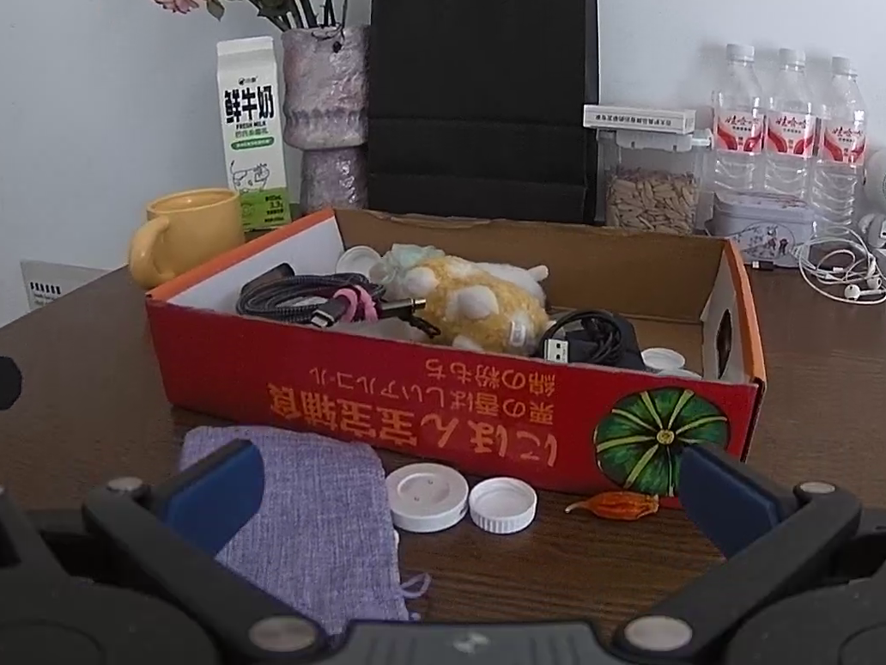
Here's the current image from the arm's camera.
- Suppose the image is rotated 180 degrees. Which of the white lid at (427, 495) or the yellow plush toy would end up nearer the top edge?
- The white lid.
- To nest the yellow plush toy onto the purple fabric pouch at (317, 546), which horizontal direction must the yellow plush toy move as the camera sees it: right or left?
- Left.
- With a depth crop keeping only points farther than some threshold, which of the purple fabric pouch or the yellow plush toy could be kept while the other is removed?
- The yellow plush toy.
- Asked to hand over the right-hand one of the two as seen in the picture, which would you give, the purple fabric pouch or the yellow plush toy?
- The yellow plush toy.
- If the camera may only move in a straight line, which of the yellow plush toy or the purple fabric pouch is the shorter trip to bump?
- The purple fabric pouch.
